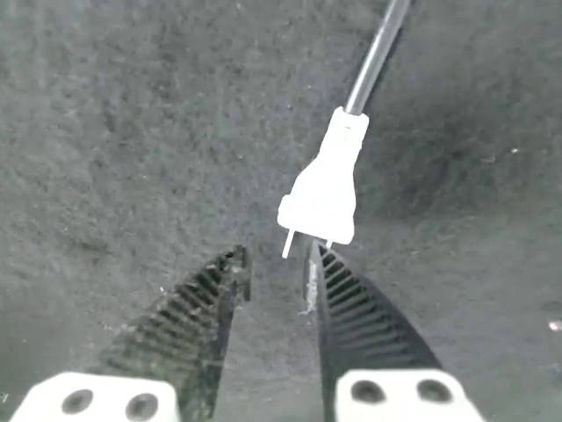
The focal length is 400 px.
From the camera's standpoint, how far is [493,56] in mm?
100

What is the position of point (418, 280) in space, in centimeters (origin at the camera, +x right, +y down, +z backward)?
(5.4, 2.9, -15.2)

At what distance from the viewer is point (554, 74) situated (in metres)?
0.101

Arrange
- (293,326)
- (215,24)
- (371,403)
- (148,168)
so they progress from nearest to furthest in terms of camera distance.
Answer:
(371,403) → (215,24) → (148,168) → (293,326)

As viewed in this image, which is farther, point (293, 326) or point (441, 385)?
point (293, 326)

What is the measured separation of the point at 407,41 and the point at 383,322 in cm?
6.9

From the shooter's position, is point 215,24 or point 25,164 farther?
point 25,164

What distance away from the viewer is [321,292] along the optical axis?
4.11 inches

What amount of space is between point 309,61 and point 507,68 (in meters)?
0.050

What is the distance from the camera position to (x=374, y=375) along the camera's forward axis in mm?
77

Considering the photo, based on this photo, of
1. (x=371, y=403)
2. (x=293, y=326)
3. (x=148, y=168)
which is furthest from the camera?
(x=293, y=326)

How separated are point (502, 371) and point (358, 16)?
17.5 cm

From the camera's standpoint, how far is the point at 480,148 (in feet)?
0.380

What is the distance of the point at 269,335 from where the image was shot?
0.601 ft

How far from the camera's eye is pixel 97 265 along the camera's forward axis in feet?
0.533

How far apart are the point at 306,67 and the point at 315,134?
0.020 m

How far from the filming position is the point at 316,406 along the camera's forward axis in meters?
0.223

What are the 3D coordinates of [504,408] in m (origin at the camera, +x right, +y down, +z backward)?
(0.120, 0.106, -0.209)

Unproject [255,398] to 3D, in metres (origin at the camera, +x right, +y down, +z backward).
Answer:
(-0.012, 0.107, -0.223)

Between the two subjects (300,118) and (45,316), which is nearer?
(300,118)

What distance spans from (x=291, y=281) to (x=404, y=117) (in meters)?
0.078

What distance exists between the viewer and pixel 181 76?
11.0 centimetres

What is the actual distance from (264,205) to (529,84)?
8.2cm
